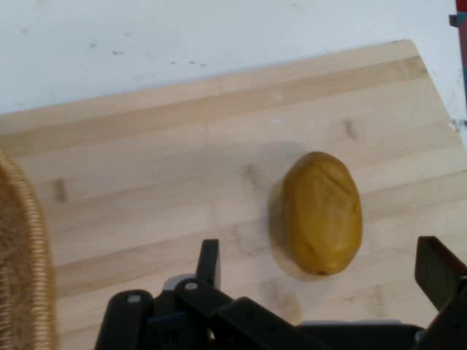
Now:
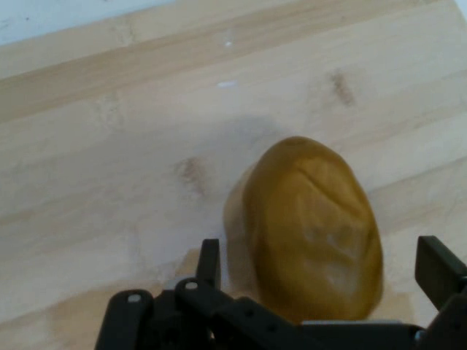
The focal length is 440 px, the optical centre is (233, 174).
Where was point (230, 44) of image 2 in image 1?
[280, 97]
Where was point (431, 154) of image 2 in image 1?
[407, 174]
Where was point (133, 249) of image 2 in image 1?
[211, 213]
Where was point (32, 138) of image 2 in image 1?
[156, 144]
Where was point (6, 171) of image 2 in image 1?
[140, 161]
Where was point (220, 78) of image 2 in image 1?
[272, 117]
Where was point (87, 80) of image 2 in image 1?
[190, 113]
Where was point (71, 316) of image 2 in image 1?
[172, 248]
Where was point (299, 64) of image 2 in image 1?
[323, 112]
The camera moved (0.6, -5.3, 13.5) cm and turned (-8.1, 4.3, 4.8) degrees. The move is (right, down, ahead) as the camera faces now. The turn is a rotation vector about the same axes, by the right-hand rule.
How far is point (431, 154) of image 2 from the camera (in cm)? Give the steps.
In image 1: (407, 174)
Lens distortion: small
With the camera's turn undone = (407, 174) rotated by (8.1, -4.3, -4.8) degrees = (369, 99)
Parallax in x = 369 - 431 = -62 px
Pixels from centre = 369 - 233 = 136 px
Depth = (focal length × move right - pixels from centre × move ahead) / parallax = (440 × 0.6 - 136 × 13.5) / (-62) = (264 - 1836) / (-62) = -1572 / (-62) = 25.4 cm
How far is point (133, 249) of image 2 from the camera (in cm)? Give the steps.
In image 1: (211, 213)
Lens distortion: small
With the camera's turn undone = (211, 213) rotated by (8.1, -4.3, -4.8) degrees = (179, 154)
Parallax in y = 154 - 249 = -95 px
Pixels from centre = 154 - 174 = -20 px
Depth = (focal length × move down - pixels from centre × move ahead) / parallax = (440 × (-5.3) - (-20) × 13.5) / (-95) = (-2332 - (-270)) / (-95) = -2062 / (-95) = 21.7 cm
